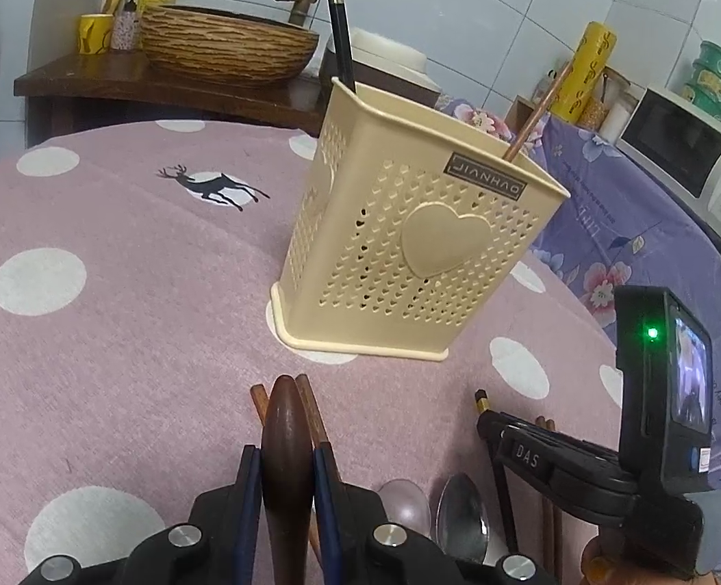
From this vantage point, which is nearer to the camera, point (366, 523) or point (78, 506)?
point (366, 523)

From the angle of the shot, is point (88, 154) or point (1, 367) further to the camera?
point (88, 154)

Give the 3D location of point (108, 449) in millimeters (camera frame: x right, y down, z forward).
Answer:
(-115, 71, 158)

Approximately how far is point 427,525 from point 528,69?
1408 mm

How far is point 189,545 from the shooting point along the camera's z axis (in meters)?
0.065

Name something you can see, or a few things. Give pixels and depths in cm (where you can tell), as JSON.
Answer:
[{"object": "cream perforated utensil holder", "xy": [414, 236], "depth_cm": 22.1}, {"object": "black chopstick", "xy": [340, 31], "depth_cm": 19.8}, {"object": "pink dotted table", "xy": [48, 369], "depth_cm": 17.3}, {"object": "microwave", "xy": [691, 154]}, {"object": "wooden-handled spoon", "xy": [285, 438], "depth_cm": 11.0}]

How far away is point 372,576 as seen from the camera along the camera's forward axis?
0.216 feet

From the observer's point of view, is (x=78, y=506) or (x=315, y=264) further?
(x=315, y=264)

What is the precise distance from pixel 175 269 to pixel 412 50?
0.633m

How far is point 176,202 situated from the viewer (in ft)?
1.106

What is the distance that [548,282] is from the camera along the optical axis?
20.88 inches

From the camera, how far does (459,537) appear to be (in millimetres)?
184

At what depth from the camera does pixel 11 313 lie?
7.35 inches

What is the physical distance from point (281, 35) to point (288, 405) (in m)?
0.765

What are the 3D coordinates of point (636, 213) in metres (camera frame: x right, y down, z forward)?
(0.622, -0.194, 0.782)

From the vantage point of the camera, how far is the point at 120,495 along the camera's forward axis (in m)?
0.145

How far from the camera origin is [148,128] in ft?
1.459

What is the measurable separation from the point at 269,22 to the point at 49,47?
1.713ft
